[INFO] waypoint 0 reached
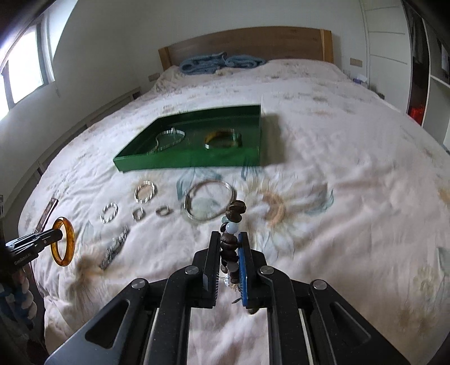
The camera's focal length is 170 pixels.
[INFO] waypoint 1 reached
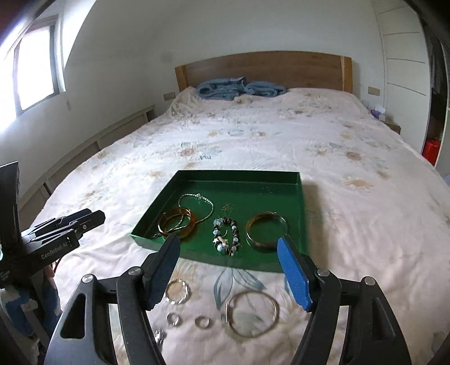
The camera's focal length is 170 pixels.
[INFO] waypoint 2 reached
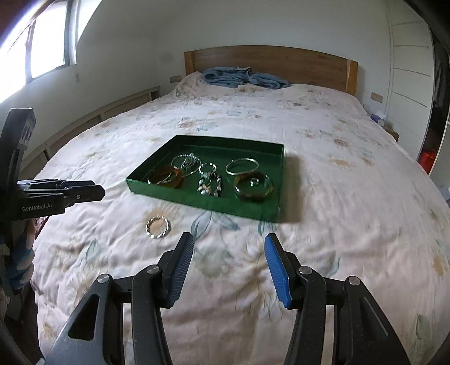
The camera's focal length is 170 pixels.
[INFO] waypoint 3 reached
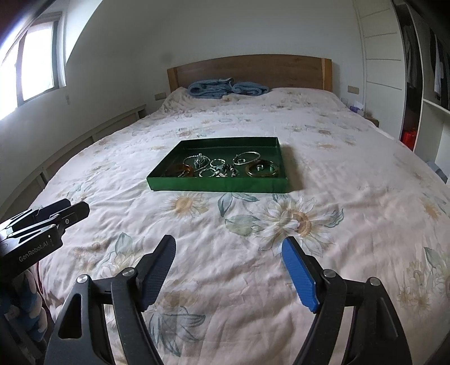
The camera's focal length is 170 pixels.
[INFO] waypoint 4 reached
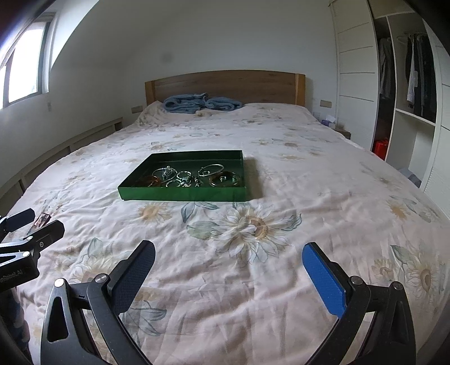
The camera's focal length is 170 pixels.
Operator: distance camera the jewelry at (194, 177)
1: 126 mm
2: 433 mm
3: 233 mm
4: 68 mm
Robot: 2
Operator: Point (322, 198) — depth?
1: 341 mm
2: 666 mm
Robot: 1
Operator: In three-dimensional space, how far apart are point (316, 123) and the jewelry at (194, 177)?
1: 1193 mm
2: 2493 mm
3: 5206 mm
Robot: 1
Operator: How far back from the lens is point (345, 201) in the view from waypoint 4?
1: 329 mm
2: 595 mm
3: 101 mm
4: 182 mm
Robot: 1
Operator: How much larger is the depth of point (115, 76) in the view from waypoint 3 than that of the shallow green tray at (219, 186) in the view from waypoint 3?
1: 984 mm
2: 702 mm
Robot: 1
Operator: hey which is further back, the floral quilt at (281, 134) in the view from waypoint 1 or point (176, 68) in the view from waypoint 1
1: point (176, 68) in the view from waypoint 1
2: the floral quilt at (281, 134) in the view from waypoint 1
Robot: 1
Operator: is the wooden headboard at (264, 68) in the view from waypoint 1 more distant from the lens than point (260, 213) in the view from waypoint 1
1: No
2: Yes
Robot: 2
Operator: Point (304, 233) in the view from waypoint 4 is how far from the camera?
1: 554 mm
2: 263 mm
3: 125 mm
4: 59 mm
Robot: 2
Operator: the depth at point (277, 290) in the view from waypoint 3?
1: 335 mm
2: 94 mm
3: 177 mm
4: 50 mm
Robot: 3
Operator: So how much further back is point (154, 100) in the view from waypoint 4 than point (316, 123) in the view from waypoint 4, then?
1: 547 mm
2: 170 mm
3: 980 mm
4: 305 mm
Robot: 1
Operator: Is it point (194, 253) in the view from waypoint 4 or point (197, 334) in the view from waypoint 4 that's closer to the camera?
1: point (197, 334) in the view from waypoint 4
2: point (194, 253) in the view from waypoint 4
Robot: 1
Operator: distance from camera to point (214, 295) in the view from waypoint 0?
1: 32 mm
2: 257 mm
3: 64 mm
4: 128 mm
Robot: 3
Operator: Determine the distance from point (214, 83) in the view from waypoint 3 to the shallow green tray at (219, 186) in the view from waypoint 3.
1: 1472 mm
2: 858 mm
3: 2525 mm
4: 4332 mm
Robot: 1
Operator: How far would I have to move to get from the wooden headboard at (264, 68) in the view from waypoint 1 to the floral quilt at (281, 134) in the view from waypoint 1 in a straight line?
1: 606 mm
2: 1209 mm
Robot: 2
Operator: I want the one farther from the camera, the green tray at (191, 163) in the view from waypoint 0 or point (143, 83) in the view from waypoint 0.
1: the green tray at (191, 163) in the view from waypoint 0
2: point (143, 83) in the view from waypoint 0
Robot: 2
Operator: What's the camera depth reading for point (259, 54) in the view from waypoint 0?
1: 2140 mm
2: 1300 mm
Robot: 2
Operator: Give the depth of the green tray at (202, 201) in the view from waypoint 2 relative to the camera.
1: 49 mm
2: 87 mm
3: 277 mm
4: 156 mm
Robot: 3
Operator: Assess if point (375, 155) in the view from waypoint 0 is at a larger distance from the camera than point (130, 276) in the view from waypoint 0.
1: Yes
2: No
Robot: 1
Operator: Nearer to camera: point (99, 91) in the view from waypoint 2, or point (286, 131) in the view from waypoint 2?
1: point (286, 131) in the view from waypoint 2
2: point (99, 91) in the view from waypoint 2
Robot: 1
